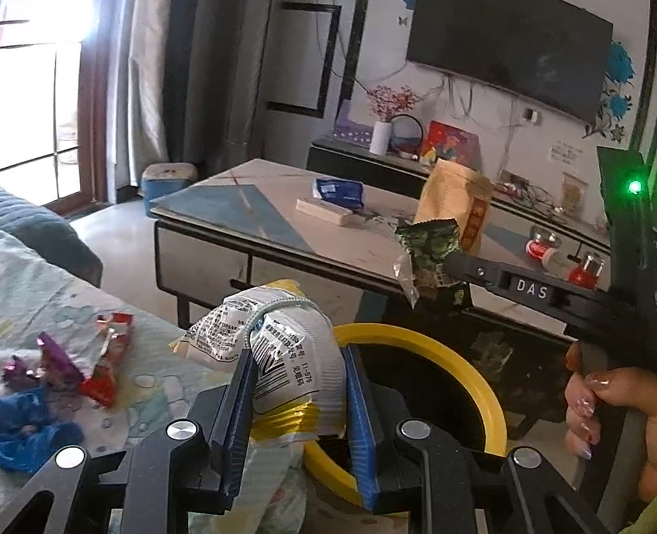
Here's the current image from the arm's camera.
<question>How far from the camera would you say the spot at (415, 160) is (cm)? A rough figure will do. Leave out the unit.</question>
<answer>215</answer>
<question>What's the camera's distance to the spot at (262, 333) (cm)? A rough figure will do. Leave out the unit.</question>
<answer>12</answer>
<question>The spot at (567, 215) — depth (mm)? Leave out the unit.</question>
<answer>1930</answer>
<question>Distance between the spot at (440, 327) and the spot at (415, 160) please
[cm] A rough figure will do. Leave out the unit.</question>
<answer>156</answer>
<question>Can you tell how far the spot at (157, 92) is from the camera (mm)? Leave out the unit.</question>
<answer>1612</answer>
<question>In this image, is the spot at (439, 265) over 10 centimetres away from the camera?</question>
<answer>Yes</answer>
